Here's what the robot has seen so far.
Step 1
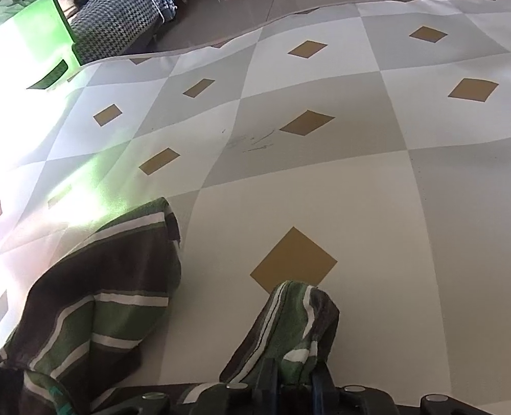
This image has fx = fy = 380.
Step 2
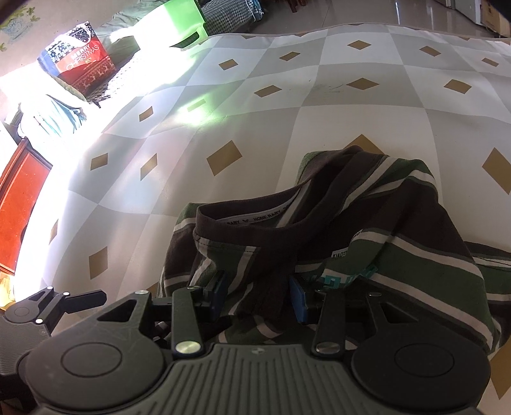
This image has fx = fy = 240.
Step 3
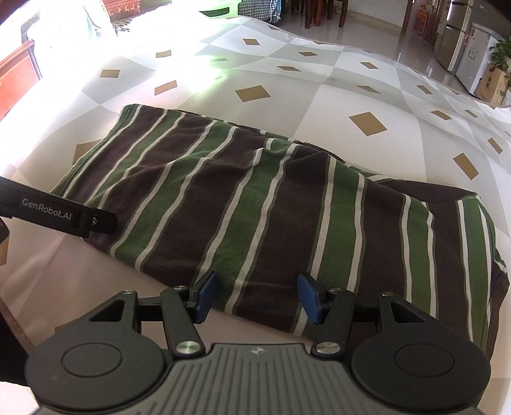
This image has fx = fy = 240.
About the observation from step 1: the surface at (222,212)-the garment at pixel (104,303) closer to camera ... The garment at pixel (104,303).
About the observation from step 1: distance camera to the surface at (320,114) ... 375 mm.
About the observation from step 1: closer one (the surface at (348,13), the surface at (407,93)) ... The surface at (407,93).
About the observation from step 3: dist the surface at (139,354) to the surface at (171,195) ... 168 mm.
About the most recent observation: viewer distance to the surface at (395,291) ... 150 mm.
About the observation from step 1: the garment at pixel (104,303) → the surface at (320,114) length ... 274 mm.
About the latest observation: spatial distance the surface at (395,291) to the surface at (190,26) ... 919 mm.
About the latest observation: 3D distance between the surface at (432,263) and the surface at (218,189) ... 200 mm.
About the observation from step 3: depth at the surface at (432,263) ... 162 mm.
